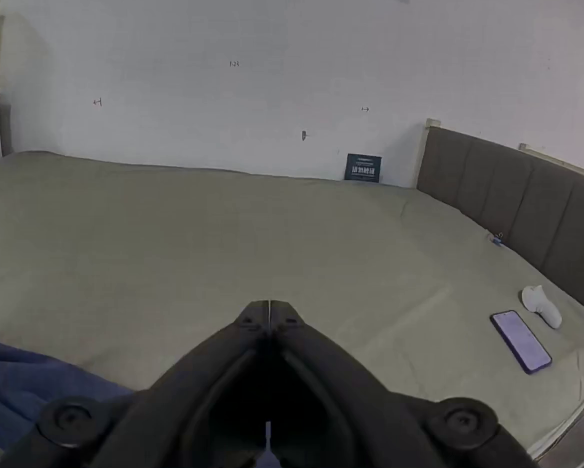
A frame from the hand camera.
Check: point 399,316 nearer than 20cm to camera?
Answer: No.
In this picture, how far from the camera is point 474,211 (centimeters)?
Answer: 87.4cm.
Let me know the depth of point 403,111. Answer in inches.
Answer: 47.2in.
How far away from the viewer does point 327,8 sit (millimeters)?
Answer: 943mm.
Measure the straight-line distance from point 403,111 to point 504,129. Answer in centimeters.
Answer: 74.5cm.
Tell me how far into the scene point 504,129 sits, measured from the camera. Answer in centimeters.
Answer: 130.2cm.
